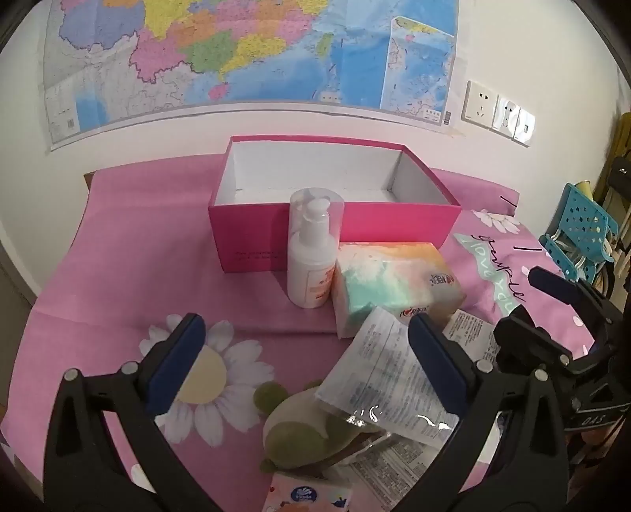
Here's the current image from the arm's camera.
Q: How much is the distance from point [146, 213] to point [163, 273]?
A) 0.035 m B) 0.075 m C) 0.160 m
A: C)
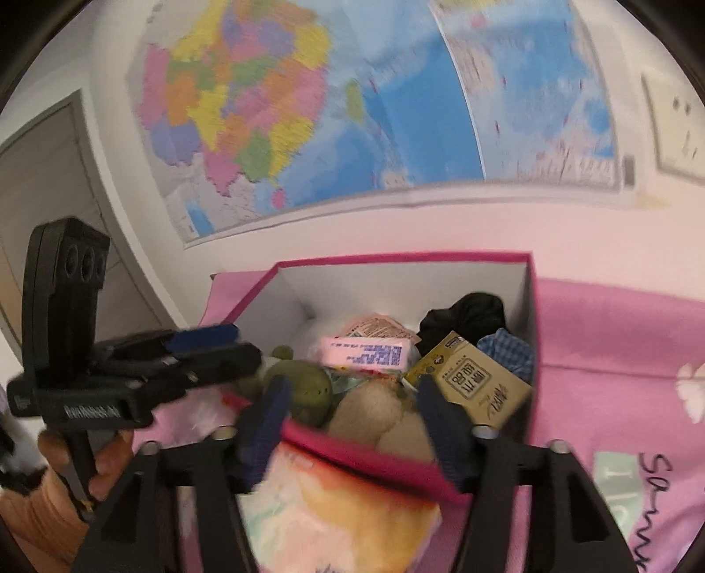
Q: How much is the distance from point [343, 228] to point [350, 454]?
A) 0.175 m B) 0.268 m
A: B)
